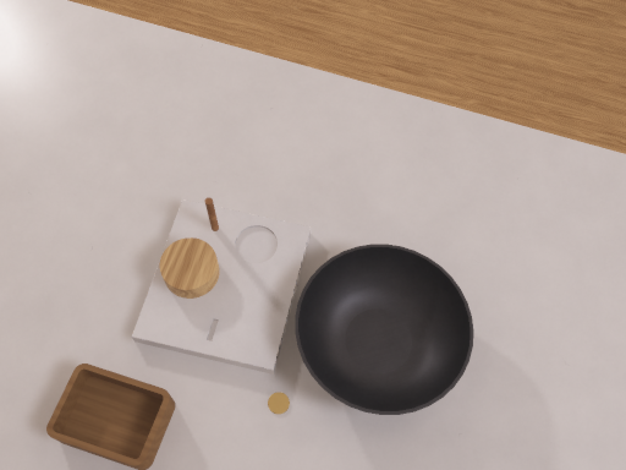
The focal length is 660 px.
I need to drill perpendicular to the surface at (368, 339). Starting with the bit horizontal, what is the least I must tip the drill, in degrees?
90

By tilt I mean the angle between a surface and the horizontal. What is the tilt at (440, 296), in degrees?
58

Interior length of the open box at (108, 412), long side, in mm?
77

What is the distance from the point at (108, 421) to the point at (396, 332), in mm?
266

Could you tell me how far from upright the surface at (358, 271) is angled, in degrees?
36

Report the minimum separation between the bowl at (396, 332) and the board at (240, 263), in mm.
22

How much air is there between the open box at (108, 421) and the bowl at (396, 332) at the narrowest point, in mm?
115

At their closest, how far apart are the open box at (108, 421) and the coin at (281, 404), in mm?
81

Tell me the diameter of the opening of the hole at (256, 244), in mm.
41

